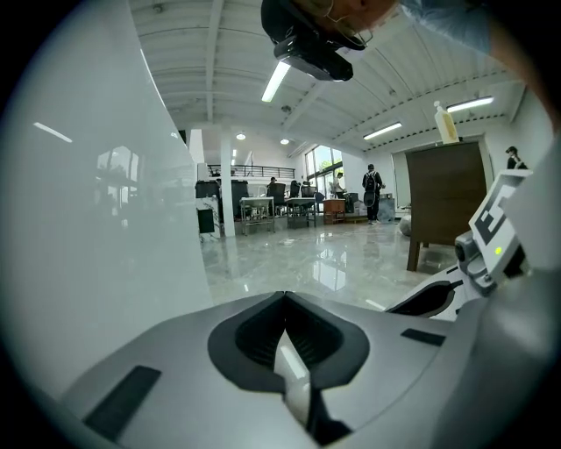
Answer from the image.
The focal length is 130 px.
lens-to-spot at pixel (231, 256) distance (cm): 129
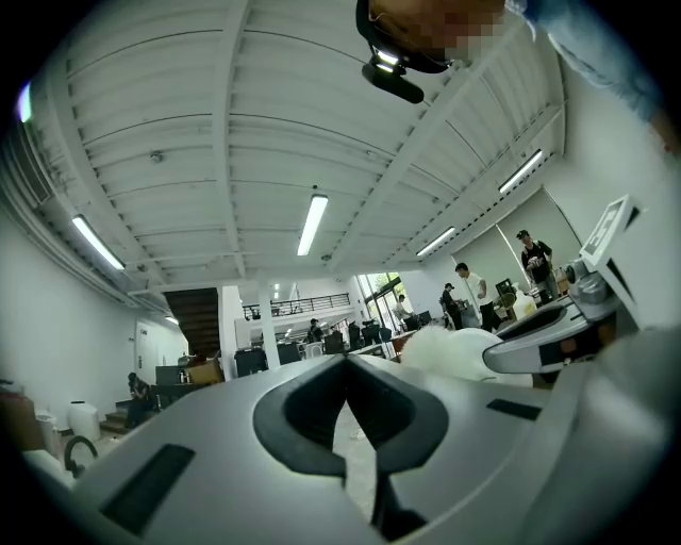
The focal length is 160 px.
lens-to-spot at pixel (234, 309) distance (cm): 382
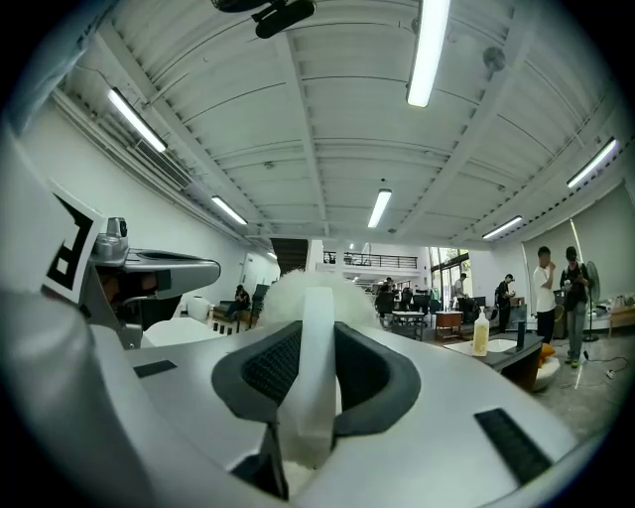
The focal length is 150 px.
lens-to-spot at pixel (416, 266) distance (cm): 552
